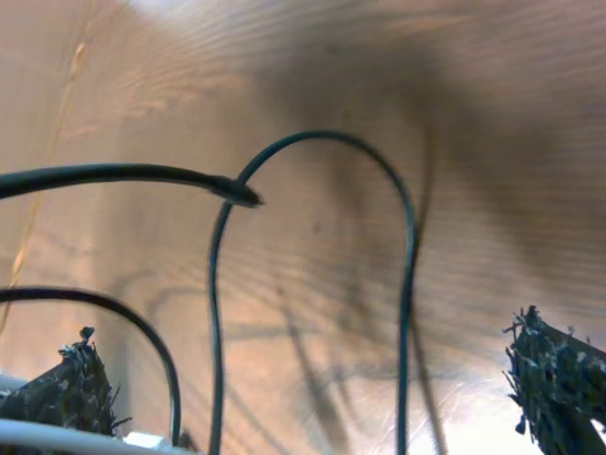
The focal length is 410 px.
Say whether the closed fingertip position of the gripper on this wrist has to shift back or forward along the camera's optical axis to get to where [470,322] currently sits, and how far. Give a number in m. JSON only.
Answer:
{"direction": "forward", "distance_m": 0.086}

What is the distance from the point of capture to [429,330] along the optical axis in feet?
0.63

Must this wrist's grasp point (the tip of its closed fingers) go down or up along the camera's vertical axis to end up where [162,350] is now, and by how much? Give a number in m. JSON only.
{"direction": "down", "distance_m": 0.075}

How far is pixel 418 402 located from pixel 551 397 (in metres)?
0.13

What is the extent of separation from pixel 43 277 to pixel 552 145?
748 millimetres

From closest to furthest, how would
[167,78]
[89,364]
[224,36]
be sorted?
[89,364] → [224,36] → [167,78]

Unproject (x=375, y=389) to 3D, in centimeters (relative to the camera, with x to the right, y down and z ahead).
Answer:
(3.6, 8.1, 20.6)

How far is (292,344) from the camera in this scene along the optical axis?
0.25 m

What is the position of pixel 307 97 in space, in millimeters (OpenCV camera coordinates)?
(3, -92, 291)

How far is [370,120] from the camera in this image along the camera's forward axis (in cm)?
24.5

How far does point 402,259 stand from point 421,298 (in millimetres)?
22

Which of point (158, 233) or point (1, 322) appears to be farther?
point (1, 322)

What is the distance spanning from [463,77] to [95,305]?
0.47 meters

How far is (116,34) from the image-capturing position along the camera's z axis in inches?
26.74

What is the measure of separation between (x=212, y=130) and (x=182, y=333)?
182 millimetres

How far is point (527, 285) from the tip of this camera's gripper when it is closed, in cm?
12.0

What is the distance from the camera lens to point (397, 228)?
0.712 feet

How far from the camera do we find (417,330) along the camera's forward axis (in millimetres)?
197

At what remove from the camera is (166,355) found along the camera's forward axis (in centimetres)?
35.3

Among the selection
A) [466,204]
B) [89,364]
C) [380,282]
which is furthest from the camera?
[380,282]

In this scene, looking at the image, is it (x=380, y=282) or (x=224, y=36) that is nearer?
(x=380, y=282)

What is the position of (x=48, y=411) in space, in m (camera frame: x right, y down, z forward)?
(-0.048, 0.035, 0.076)

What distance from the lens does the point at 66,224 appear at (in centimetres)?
64.6

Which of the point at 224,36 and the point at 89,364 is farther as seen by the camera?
the point at 224,36

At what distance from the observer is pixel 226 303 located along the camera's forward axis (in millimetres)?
308

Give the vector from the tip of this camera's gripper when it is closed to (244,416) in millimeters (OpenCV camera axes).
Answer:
(-37, 90, 174)

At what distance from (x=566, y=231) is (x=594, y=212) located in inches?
0.46
